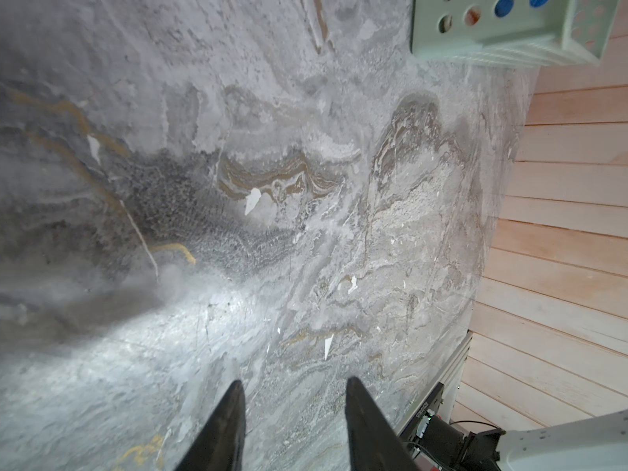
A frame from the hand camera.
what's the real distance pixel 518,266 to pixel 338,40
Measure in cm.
Straight line: 68.4 cm.
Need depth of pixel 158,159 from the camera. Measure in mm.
Its depth is about 92 mm.
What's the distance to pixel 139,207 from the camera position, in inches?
Looks like 3.6 in.
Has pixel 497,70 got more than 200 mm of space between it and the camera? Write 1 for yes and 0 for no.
1
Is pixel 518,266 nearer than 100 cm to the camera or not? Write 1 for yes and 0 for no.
1
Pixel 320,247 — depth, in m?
0.171 m from the camera.
